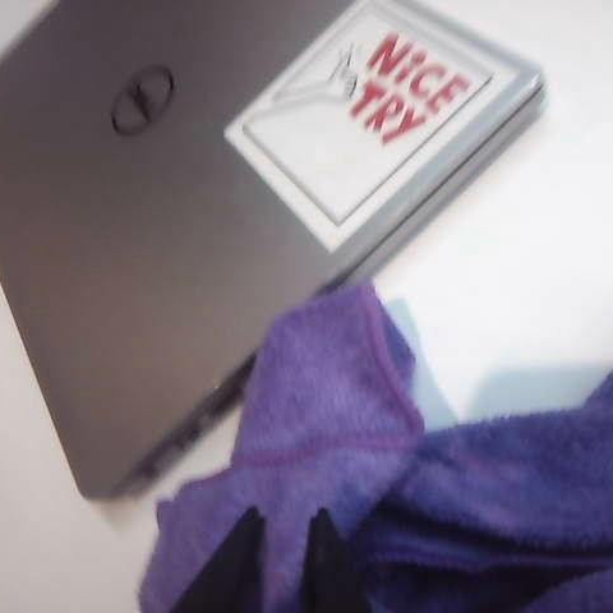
(1) Which is nearer the left edge of the frame, the purple rag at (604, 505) or the laptop? Return JSON.
Solution: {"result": "the laptop"}
(2) Scanning the image column by column from left to right, which do you reach first, the laptop or the purple rag? Return JSON.
Solution: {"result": "the laptop"}
(3) If depth is the z coordinate along the optical axis, pointing away from the lens, is the depth of the laptop lower than that of the purple rag? Return JSON.
Solution: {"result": "no"}
(4) Reading the picture upward from its lower edge, which comes last, the laptop or the purple rag? Return JSON.
Solution: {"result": "the laptop"}
(5) In a depth map from this camera where larger values mean farther, would the laptop have a smaller value than the purple rag? Return JSON.
Solution: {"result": "no"}
